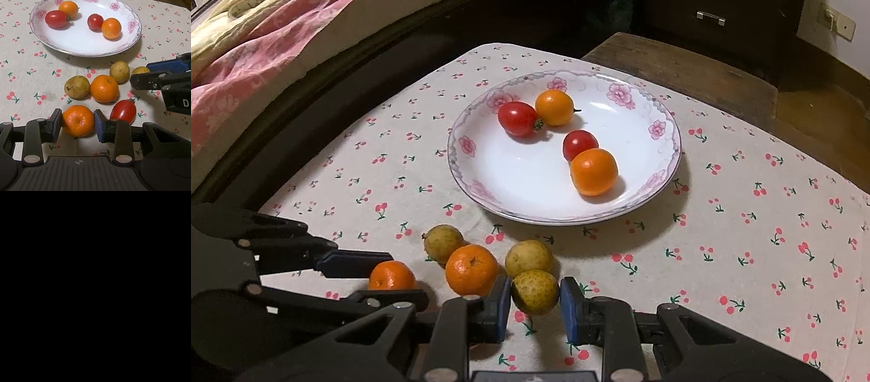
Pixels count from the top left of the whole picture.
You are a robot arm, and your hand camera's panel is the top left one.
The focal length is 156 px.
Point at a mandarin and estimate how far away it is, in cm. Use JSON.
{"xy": [78, 120], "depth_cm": 14.2}
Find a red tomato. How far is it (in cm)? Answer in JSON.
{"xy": [123, 111], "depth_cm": 16.5}
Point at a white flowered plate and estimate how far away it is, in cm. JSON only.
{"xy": [133, 39], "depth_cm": 21.8}
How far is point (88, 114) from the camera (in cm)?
14.6
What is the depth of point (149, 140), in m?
0.08
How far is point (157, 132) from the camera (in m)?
0.08
